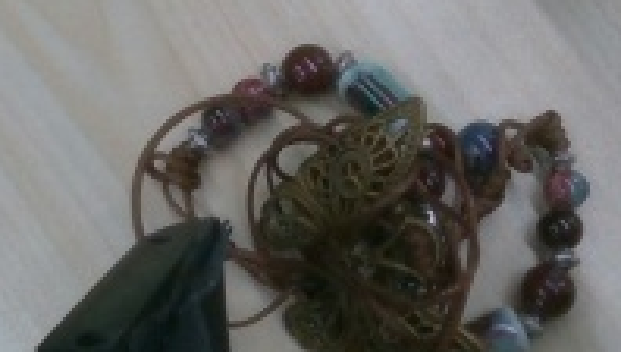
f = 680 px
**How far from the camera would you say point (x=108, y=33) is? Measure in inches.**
Maybe 5.5in.

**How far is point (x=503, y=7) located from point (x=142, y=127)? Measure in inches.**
~2.9in

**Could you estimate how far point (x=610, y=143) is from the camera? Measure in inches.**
It's about 4.9in away.

